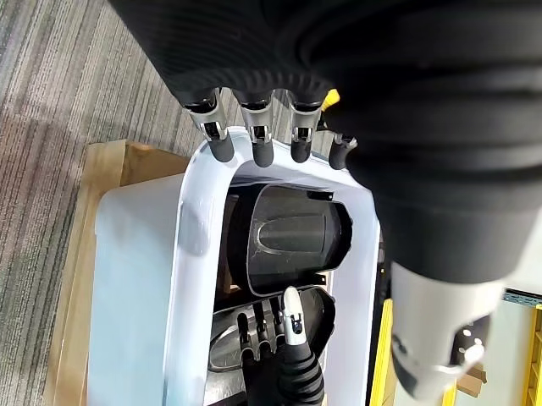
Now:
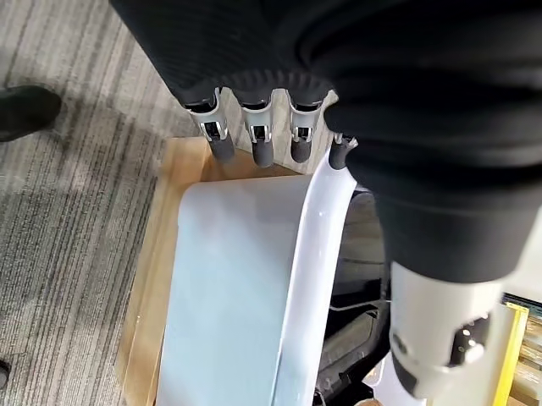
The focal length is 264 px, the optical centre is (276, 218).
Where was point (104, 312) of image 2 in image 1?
[26, 338]
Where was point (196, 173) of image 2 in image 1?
[115, 178]
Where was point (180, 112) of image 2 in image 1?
[105, 117]
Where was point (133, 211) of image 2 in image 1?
[52, 224]
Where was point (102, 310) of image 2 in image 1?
[22, 336]
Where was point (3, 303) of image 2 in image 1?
out of view
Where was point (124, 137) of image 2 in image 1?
[37, 145]
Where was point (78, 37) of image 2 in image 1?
out of view
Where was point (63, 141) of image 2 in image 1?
out of view
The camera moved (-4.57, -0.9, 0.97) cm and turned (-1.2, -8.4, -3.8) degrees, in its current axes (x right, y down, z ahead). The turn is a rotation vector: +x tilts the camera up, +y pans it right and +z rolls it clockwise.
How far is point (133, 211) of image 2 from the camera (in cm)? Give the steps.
Same point in image 1: (52, 224)
Lens distortion: small
With the camera's turn undone = (52, 224) rotated by (1.2, 8.4, 3.8) degrees = (112, 206)
Disparity in x = 112 - 133 = -21 px
Pixels from centre = 112 - 276 = -164 px
Depth = (focal length * move right - pixels from centre * move ahead) / disparity = (264 * (-4.57) - (-164) * 0.97) / (-21) = (-1206.48 - (-159.08)) / (-21) = -1047.4 / (-21) = 49.9 cm
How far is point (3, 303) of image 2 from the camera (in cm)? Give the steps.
Same point in image 1: out of view, so can't triangulate
Estimated depth ~ 40.8 cm
